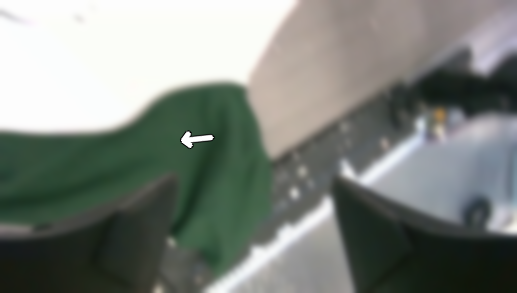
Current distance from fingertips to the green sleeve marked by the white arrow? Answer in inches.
Approx. 6.4 inches
